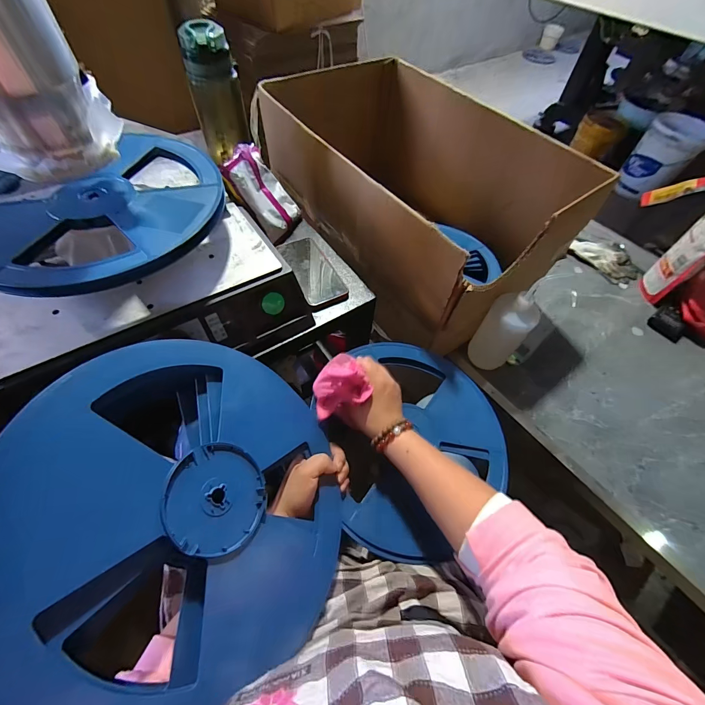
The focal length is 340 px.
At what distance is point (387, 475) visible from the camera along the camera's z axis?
1.697ft

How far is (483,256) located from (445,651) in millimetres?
808

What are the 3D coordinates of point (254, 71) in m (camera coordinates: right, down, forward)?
(-0.409, -1.177, 1.409)

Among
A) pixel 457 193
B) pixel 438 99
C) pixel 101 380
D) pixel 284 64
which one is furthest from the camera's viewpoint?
pixel 284 64

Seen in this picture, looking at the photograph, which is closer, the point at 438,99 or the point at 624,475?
the point at 624,475

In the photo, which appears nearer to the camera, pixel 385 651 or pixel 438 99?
pixel 385 651

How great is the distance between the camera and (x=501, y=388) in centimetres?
78.4

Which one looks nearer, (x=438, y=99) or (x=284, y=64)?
(x=438, y=99)

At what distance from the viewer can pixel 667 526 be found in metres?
0.629

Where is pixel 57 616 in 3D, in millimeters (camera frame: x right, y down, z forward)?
(-197, 177, 224)

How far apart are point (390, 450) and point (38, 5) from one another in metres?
0.569

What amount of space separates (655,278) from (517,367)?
1.729 feet

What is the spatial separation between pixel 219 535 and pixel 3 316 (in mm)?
386

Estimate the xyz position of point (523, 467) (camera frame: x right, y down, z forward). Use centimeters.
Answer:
(55.4, 37.2, 108.9)

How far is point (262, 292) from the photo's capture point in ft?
1.591

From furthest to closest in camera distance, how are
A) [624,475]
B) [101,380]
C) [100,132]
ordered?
[624,475]
[100,132]
[101,380]

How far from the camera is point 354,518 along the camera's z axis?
43.6 centimetres

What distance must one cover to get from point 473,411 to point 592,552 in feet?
2.921

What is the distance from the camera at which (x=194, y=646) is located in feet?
0.948

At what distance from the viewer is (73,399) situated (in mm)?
264

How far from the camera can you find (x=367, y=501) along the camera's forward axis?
45.1 cm

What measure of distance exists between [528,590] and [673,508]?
22.72 inches

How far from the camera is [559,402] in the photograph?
741 millimetres
